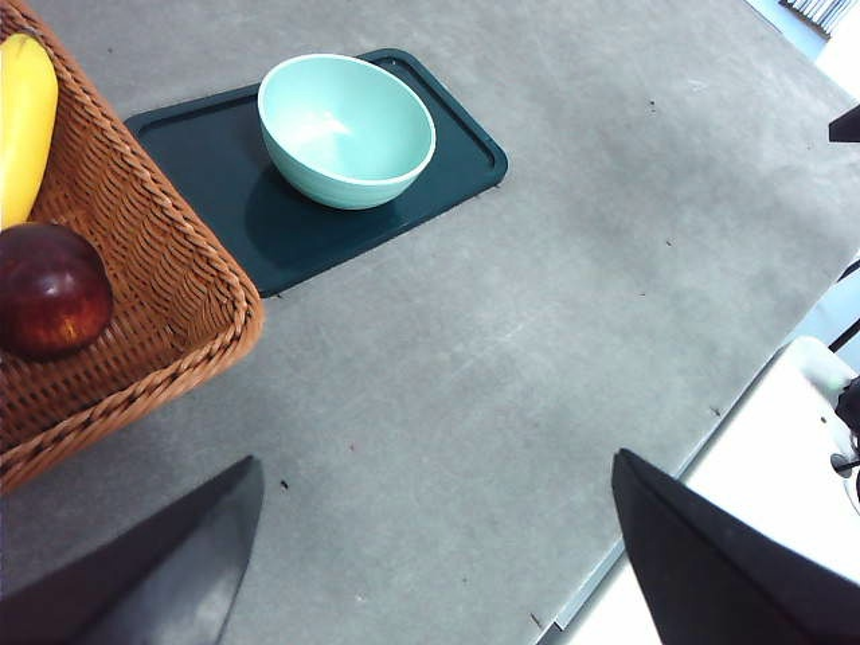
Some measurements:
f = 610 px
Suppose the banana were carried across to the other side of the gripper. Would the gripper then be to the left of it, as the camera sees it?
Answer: Yes
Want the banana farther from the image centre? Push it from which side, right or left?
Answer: Right
